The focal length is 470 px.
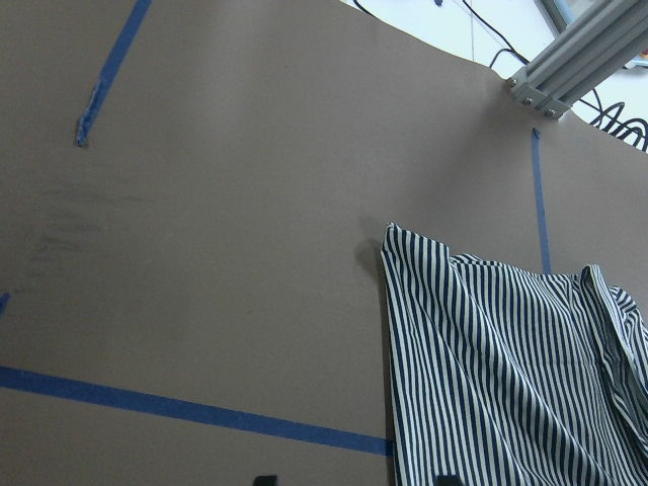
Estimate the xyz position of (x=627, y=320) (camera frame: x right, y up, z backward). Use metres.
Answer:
(0.286, -0.071, -0.444)

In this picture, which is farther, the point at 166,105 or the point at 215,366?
the point at 166,105

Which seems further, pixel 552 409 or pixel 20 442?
pixel 552 409

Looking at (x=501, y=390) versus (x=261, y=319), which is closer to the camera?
(x=261, y=319)

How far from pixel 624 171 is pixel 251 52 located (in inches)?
17.77

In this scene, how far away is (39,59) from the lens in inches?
12.42

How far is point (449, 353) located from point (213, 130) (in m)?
0.24

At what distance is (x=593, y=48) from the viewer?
446mm

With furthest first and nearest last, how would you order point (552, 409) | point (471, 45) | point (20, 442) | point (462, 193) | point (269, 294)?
point (471, 45)
point (462, 193)
point (552, 409)
point (269, 294)
point (20, 442)

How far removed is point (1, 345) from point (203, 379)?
0.11m

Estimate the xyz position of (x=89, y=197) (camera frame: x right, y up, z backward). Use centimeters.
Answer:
(-14.6, 3.0, -29.2)

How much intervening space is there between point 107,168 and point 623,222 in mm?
512

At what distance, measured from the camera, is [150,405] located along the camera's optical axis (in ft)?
0.85

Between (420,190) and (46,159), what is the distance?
0.926 feet

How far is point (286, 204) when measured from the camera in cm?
34.8

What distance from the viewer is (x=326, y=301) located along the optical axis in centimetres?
33.0

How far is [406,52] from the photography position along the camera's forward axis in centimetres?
47.8

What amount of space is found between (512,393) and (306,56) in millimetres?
326

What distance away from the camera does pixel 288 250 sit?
0.33 m

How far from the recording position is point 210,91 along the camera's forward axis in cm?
36.1

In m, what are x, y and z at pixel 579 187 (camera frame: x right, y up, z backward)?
(0.274, 0.062, -0.505)

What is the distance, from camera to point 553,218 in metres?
0.47

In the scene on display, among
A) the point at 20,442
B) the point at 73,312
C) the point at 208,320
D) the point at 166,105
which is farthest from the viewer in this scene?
the point at 166,105
